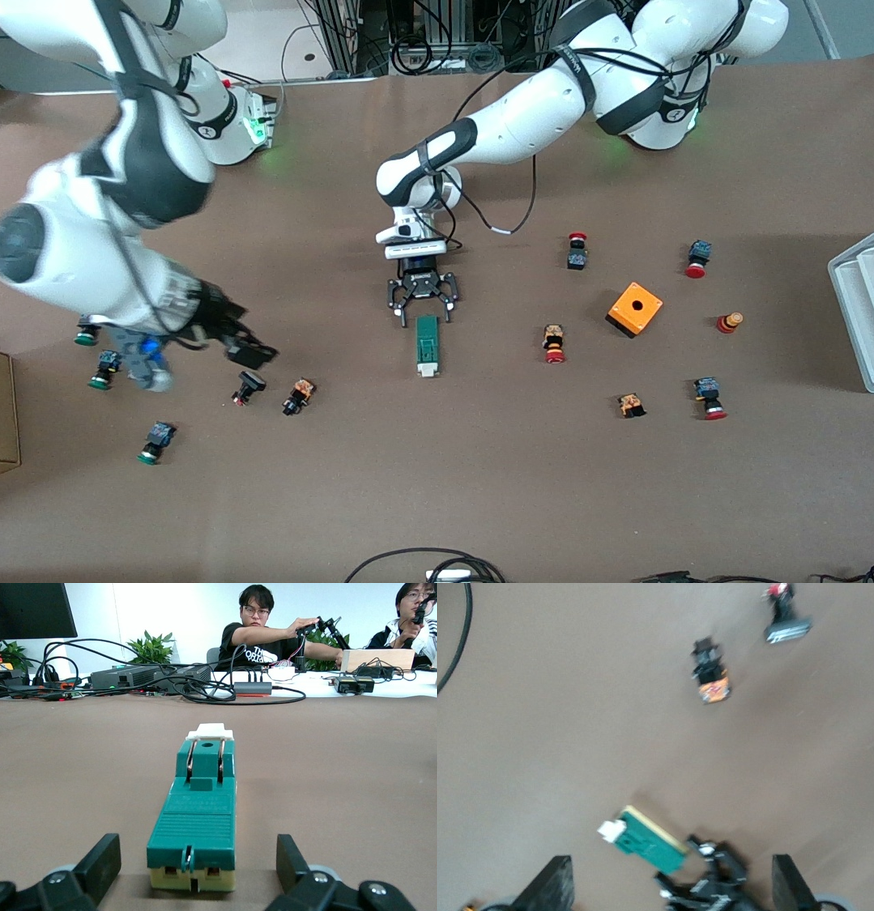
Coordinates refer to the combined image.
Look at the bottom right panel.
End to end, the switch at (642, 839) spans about 5.0 in.
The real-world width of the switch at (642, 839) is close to 2.1 in.
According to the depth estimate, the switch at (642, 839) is 19.5 in from the camera.
